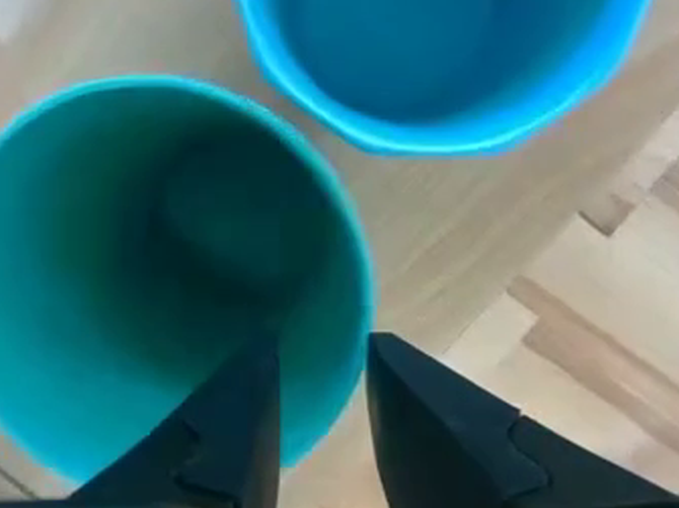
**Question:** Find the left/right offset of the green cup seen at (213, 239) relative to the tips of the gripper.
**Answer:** Left: 3 cm.

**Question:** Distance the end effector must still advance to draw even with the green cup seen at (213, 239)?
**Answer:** ~12 cm.

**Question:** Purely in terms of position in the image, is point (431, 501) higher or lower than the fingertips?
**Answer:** Lower.

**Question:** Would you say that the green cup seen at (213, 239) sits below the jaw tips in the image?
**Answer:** No.

